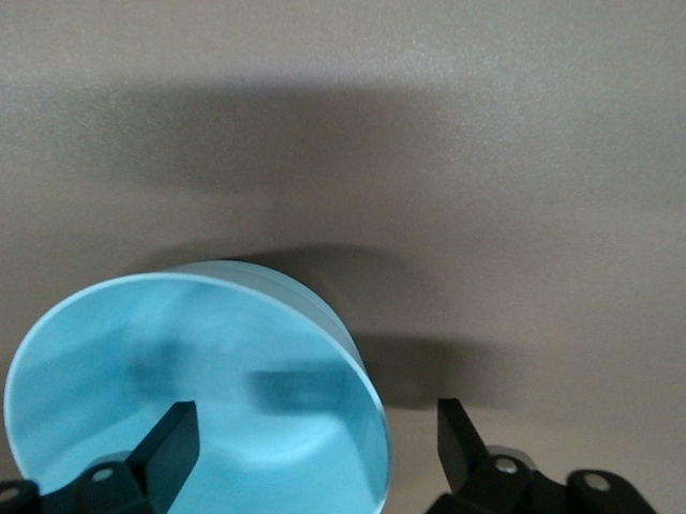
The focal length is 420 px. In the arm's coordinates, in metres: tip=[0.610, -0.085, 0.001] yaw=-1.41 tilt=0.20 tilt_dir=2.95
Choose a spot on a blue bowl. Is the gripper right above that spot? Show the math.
Blue bowl: pixel (229, 336)
Going straight down, the gripper lands at: (318, 406)
Offset right in the picture ~ -0.034 m
Offset up in the picture ~ 0.031 m
Picture right, in the arm's axes = (cos(yaw), sin(yaw)) = (cos(-1.41), sin(-1.41)) = (0.160, -0.987)
Picture up, in the arm's axes = (-sin(yaw), cos(yaw)) = (0.987, 0.160)
Move = offset right * picture right + offset up * picture up = -0.034 * (0.160, -0.987) + 0.031 * (0.987, 0.160) = (0.025, 0.039) m
Goal = tip + move = (0.610, -0.085) + (0.025, 0.039) = (0.635, -0.046) m
Distance to move = sqrt(0.025**2 + 0.039**2) = 0.046 m
Lined up (within 0.02 m)? 0.046 >= 0.02, so no
